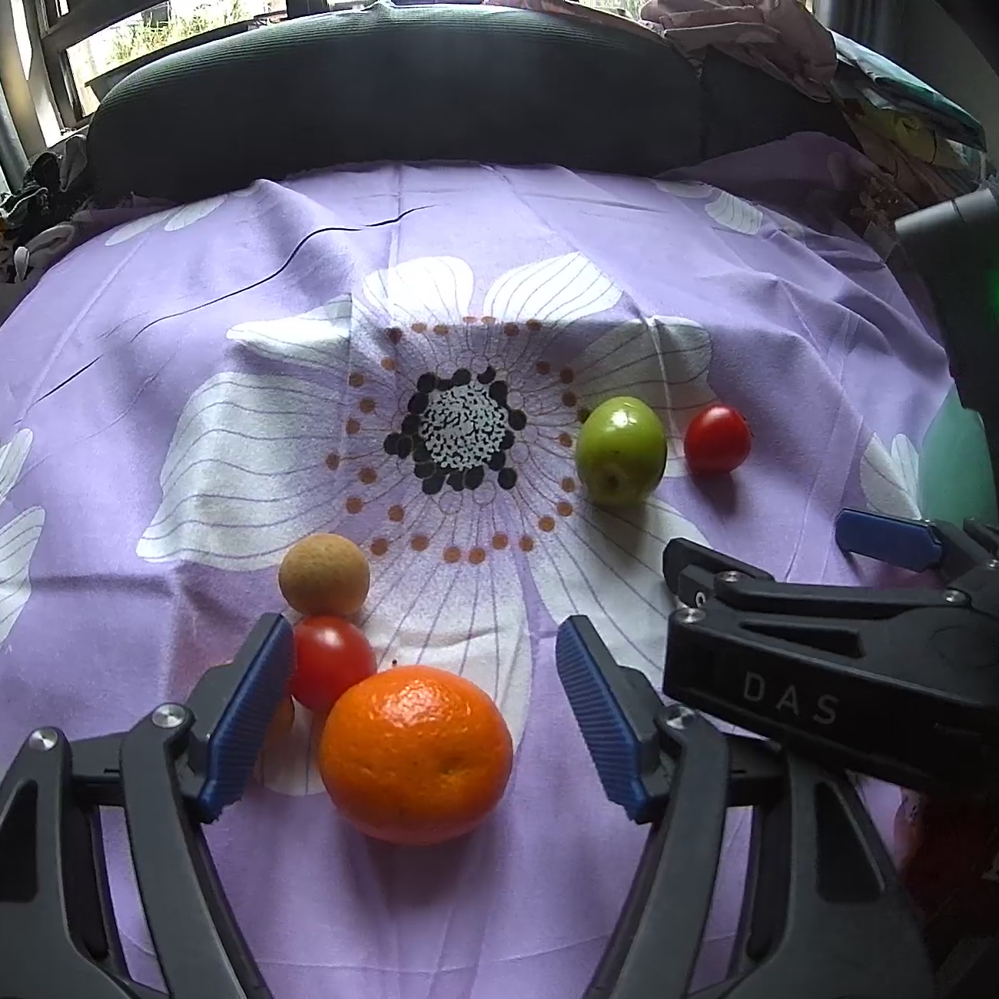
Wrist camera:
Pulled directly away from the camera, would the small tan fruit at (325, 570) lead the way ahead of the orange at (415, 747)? Yes
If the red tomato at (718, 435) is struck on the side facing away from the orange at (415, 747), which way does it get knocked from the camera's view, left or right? Left
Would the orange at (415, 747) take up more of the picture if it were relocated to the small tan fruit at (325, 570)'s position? No
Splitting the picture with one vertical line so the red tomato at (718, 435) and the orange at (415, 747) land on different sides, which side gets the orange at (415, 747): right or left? Left
